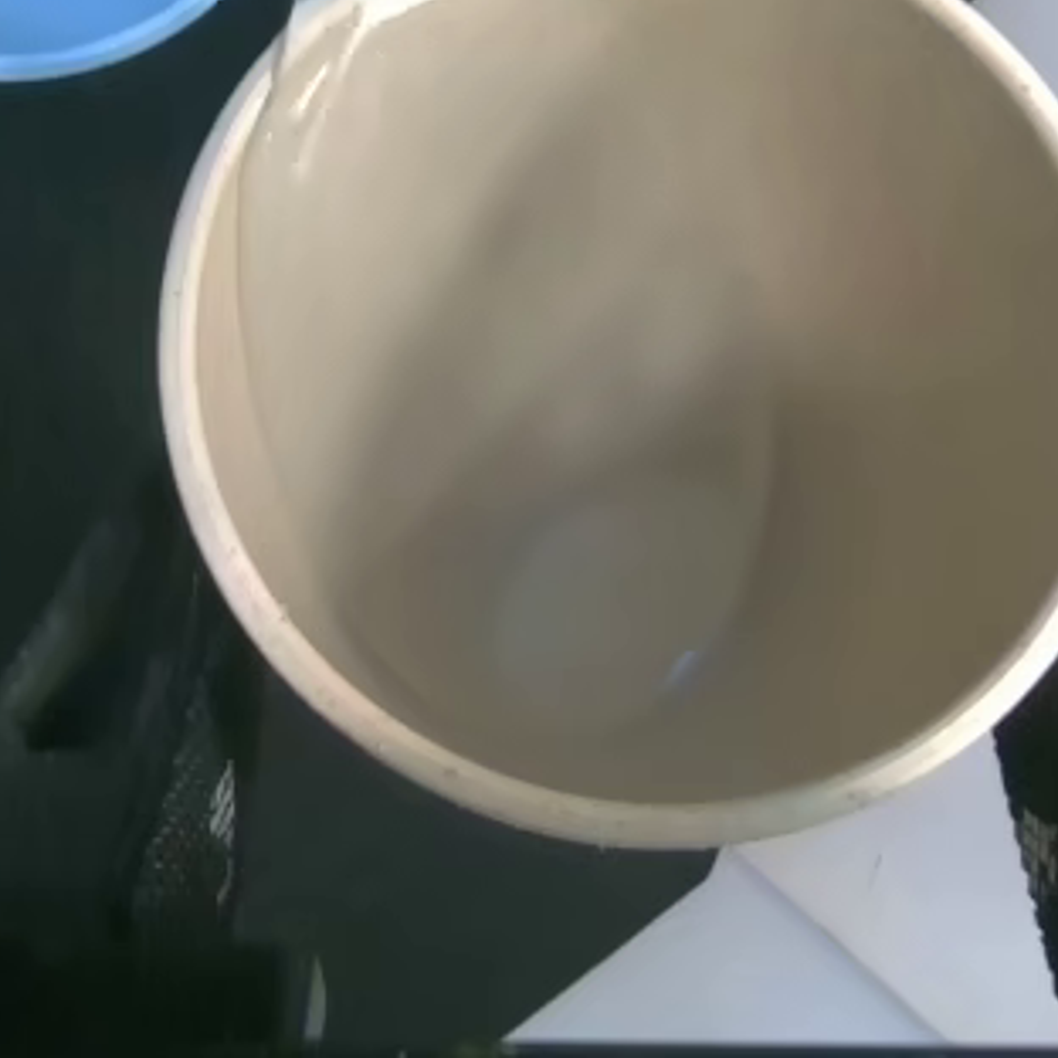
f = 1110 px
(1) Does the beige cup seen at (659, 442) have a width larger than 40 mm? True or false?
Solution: True.
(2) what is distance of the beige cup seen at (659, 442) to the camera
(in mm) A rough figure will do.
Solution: 127
